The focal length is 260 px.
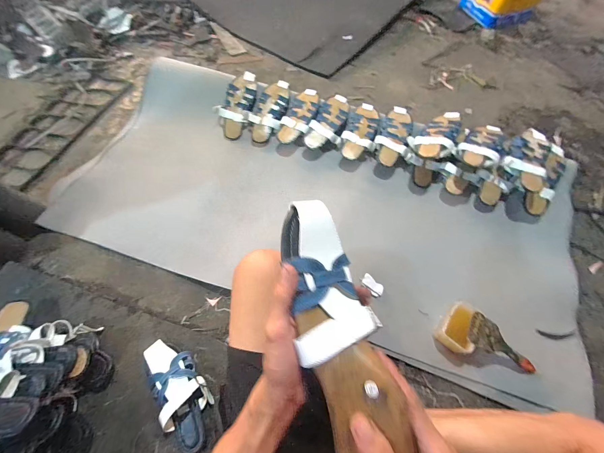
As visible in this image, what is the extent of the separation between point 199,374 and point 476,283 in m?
0.70

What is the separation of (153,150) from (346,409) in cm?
88.8

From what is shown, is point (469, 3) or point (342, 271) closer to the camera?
point (342, 271)

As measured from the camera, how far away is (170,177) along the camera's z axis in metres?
0.82

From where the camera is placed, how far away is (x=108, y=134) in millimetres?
923

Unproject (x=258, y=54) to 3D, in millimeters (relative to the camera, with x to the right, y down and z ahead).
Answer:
(-185, -726, 1097)

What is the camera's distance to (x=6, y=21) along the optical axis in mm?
1127

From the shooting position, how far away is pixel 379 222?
79.1 centimetres

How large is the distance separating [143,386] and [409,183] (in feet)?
2.80

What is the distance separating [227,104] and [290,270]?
794 mm

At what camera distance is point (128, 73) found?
3.422 ft

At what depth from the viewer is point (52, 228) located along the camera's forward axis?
731mm

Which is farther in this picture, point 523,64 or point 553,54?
point 553,54

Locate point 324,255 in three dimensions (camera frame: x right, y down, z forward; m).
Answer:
(0.025, 0.032, 0.287)

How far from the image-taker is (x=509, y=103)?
3.231 ft

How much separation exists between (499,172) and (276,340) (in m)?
0.81

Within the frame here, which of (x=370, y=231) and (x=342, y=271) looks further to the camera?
(x=370, y=231)

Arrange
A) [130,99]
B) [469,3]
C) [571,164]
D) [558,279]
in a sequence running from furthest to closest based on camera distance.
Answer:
[469,3]
[130,99]
[571,164]
[558,279]

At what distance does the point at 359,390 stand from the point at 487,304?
59.9 centimetres

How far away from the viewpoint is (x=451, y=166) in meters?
0.76

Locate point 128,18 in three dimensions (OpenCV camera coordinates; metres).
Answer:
(-0.783, -0.940, 1.175)

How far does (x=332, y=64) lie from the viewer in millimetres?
1082

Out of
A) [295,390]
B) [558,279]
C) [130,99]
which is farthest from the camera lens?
[130,99]
